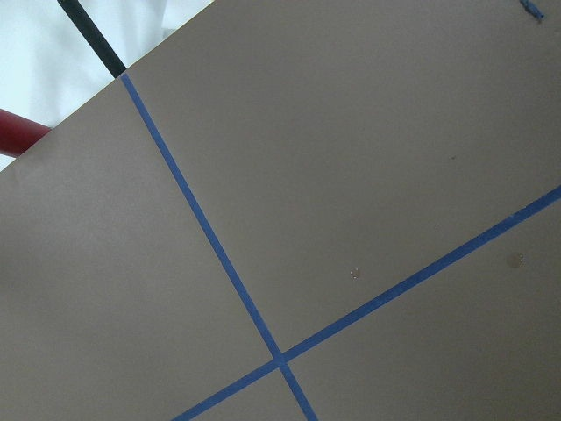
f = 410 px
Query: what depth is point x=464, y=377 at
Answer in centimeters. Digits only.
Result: 37.9
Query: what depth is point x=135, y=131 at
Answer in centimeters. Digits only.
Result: 50.3
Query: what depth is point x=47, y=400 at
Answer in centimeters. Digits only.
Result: 49.2
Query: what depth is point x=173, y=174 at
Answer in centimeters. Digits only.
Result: 48.2
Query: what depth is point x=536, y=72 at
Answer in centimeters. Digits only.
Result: 39.2
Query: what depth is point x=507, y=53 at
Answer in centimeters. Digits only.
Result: 40.1
